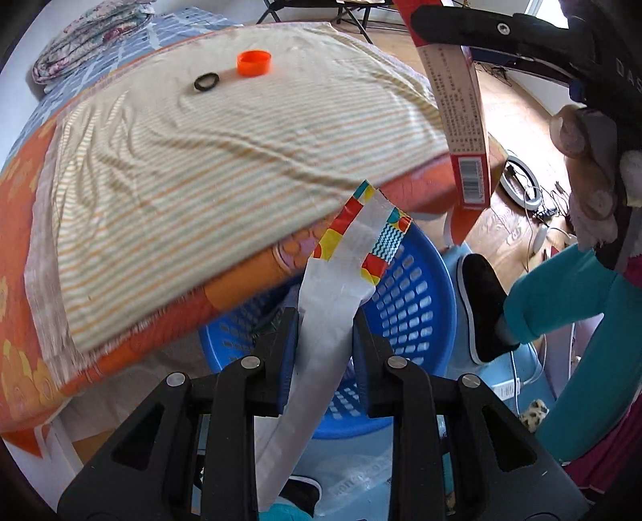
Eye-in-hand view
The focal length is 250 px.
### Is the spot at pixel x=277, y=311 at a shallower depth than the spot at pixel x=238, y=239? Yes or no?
no

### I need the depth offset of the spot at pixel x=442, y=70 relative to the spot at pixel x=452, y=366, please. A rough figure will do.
roughly -0.36 meters

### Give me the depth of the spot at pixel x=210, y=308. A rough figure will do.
roughly 0.15 meters

